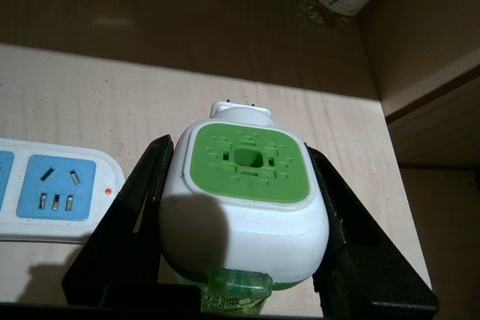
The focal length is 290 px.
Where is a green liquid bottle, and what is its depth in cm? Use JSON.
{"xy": [230, 291], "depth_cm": 7.2}
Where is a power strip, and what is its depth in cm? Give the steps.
Pixel: (12, 191)
Edge pixels: (22, 240), (24, 141)
Size in pixels = sqrt((24 - 22)**2 + (240 - 141)**2) = 99 px
Actual size ~ 5.5 cm
Depth = focal length * actual size / size in pixels = 290 * 5.5 / 99 = 16.1 cm
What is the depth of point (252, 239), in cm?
7.3
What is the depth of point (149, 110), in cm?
22.3
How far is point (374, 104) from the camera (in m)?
0.30
